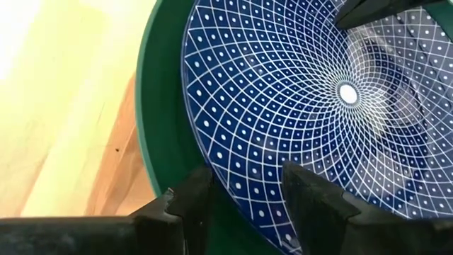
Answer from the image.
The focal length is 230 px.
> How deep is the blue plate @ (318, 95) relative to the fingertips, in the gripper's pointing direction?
53 millimetres
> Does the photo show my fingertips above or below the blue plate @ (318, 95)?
Below
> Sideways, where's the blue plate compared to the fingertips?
Right 49 millimetres
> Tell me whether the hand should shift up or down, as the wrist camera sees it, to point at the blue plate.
Up
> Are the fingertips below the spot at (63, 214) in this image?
No
